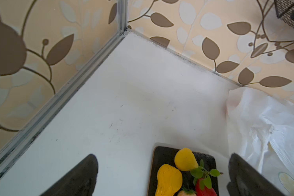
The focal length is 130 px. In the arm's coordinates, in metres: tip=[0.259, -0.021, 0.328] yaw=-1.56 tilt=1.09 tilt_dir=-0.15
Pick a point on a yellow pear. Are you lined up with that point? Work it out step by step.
Yellow pear: at (167, 181)
Where the gripper would land if lowered vertically: (126, 177)
Offset right in the image ≈ 0.094 m
Offset up in the image ≈ -0.008 m
Image right, in the arm's axes = (cos(yaw), sin(yaw)) = (cos(-1.56), sin(-1.56)) = (0.011, -1.000)
Image up, in the arm's axes = (-sin(yaw), cos(yaw)) = (1.000, 0.011)
Move = offset right * image right + offset up * image up = 0.094 * (0.011, -1.000) + (-0.008) * (1.000, 0.011) = (-0.007, -0.094) m
New position = tip + move = (0.259, -0.021) + (-0.007, -0.094) = (0.252, -0.115) m
Distance to move = sqrt((-0.007)^2 + (-0.094)^2) = 0.094 m
Lined up (within 0.02 m)? 0.094 >= 0.02, so no
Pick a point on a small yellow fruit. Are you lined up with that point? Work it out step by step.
Small yellow fruit: at (185, 159)
Where the gripper would land if lowered vertically: (126, 177)
Offset right in the image ≈ 0.143 m
Offset up in the image ≈ 0.036 m
Image right, in the arm's axes = (cos(yaw), sin(yaw)) = (cos(-1.56), sin(-1.56)) = (0.011, -1.000)
Image up, in the arm's axes = (-sin(yaw), cos(yaw)) = (1.000, 0.011)
Move = offset right * image right + offset up * image up = 0.143 * (0.011, -1.000) + 0.036 * (1.000, 0.011) = (0.038, -0.143) m
New position = tip + move = (0.259, -0.021) + (0.038, -0.143) = (0.297, -0.164) m
Distance to move = sqrt(0.038^2 + (-0.143)^2) = 0.148 m
Lined up (within 0.02 m)? 0.148 >= 0.02, so no
